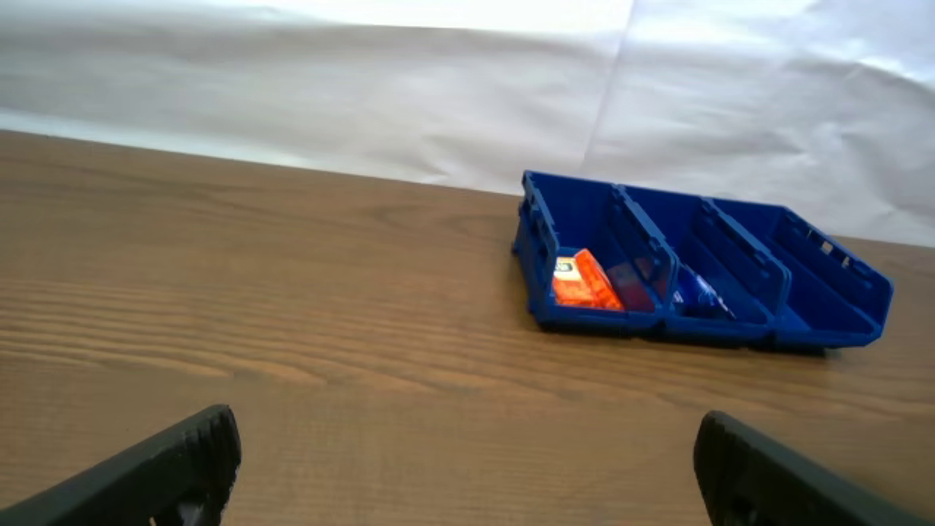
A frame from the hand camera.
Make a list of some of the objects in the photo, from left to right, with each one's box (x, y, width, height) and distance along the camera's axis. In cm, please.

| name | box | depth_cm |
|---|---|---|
| blue plastic bin | [513, 171, 380, 177] | 38.1 |
| orange snack packet | [552, 248, 72, 63] | 42.8 |
| blue snack packet | [673, 266, 63, 54] | 41.7 |

